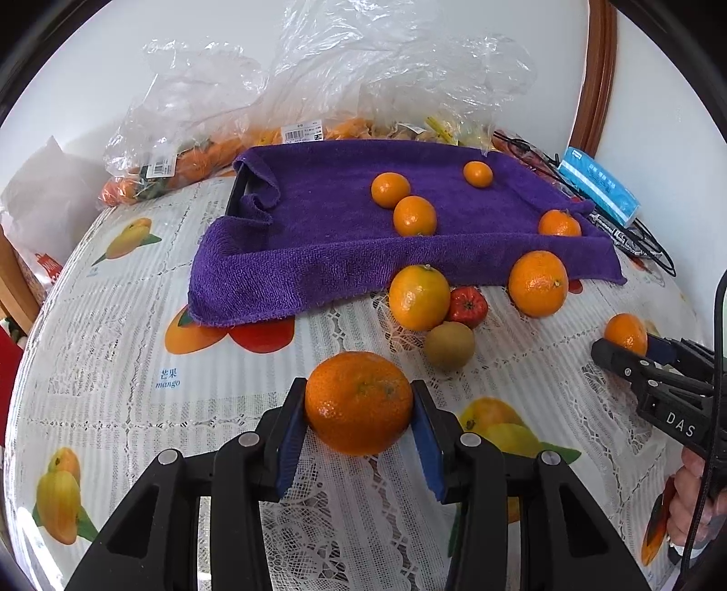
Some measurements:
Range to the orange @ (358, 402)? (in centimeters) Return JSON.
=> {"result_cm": 9.0}
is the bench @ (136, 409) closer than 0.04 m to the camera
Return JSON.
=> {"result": false}
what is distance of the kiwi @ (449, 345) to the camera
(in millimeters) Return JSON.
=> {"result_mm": 126}
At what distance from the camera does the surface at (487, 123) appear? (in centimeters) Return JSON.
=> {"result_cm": 24.5}
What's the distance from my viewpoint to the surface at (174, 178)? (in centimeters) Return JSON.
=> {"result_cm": 24.8}
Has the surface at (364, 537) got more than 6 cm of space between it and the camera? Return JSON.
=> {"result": true}
